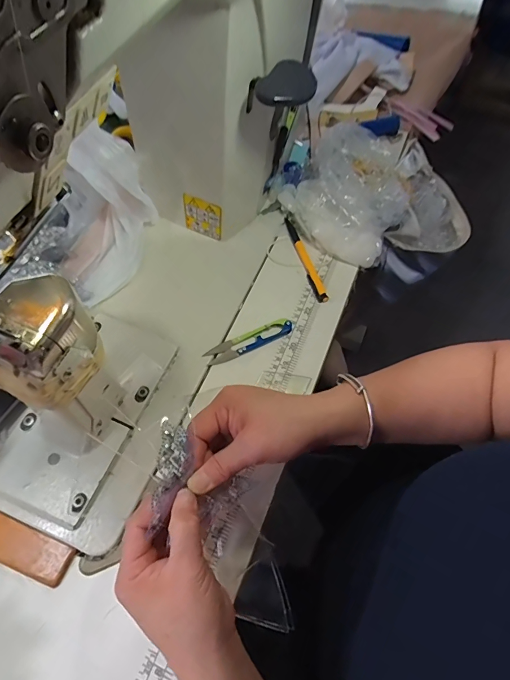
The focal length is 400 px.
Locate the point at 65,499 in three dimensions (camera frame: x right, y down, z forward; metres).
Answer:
(-0.173, 0.145, 0.362)

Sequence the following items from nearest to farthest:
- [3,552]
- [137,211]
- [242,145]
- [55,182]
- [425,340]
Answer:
[55,182], [3,552], [242,145], [137,211], [425,340]

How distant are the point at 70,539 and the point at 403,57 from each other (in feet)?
2.783

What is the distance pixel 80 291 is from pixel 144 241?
10.2cm

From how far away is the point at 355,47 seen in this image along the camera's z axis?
65.4 centimetres

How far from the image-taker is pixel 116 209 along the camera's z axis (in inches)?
19.69

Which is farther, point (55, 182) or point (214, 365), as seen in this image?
point (214, 365)

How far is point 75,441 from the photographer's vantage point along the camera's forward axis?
38.4 centimetres

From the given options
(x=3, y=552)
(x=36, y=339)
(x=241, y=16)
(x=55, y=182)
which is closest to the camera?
(x=55, y=182)

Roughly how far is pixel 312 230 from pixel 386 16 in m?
0.549

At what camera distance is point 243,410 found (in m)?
0.304

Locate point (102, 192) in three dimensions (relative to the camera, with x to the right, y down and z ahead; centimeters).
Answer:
(-19.0, -18.4, 49.6)

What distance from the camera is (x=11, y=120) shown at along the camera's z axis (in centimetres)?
13.8

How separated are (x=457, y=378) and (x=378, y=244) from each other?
0.720ft

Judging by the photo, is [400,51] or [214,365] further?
[400,51]

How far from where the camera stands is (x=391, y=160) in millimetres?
534

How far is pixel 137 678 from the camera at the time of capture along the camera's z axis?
1.024ft

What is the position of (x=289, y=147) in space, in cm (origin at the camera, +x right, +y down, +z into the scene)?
(5.0, -28.4, 58.8)

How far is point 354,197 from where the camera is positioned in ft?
1.488

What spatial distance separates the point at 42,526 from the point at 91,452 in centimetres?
7.3

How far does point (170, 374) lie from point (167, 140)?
24.4 cm

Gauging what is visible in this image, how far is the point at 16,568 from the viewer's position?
34.6 cm

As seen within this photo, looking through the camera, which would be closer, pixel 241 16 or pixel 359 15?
pixel 241 16
